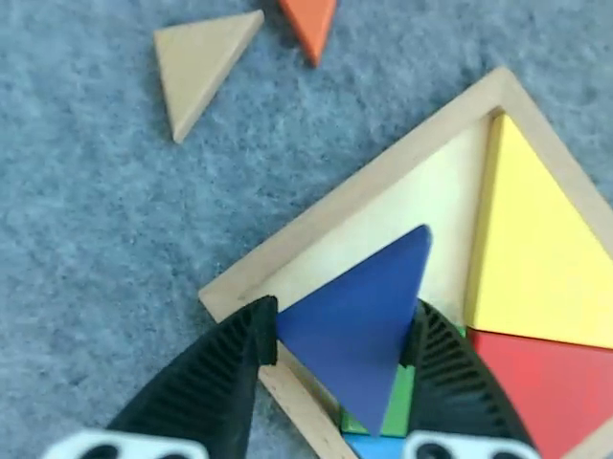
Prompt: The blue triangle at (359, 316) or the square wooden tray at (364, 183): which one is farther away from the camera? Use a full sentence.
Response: Between the blue triangle at (359, 316) and the square wooden tray at (364, 183), the greater distance from the camera belongs to the square wooden tray.

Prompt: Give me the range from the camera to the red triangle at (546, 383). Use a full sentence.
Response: The red triangle at (546, 383) is at a depth of 14 cm.

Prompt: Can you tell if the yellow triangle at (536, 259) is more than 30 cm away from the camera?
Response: no

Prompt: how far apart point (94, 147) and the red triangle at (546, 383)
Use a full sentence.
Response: From point (94, 147) to the red triangle at (546, 383) it is 17 cm.

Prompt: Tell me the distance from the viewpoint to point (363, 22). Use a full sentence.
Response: The camera depth at point (363, 22) is 15 cm.

